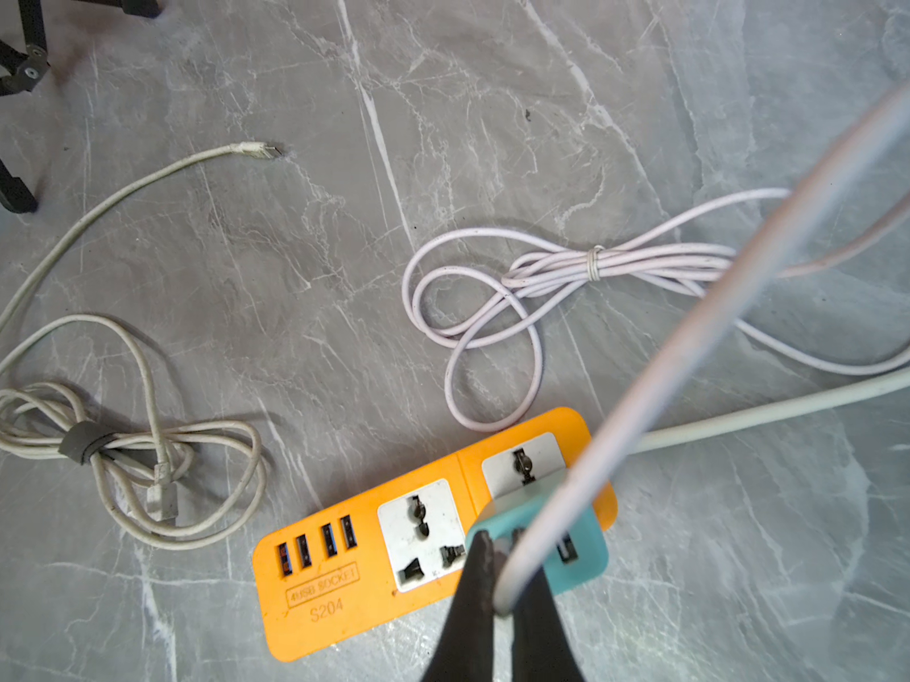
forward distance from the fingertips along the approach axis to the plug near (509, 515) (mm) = 20
